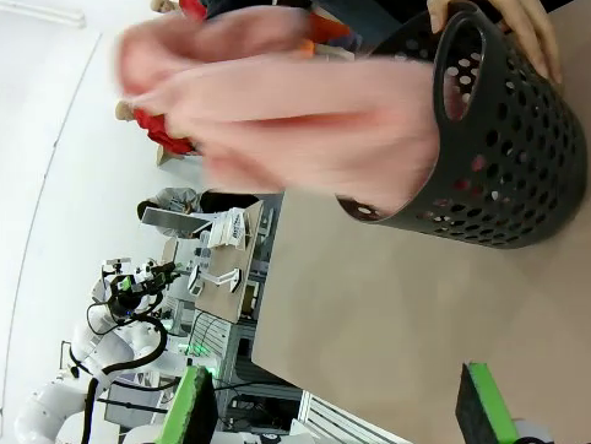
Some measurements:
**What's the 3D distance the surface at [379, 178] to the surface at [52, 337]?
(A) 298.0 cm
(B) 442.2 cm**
B

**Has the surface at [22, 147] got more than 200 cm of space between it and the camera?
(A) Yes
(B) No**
A

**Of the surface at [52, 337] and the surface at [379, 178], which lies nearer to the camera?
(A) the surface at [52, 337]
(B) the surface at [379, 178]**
B

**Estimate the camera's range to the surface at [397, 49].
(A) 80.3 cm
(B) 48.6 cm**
B

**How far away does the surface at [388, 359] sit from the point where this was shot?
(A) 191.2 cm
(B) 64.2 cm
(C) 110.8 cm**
B

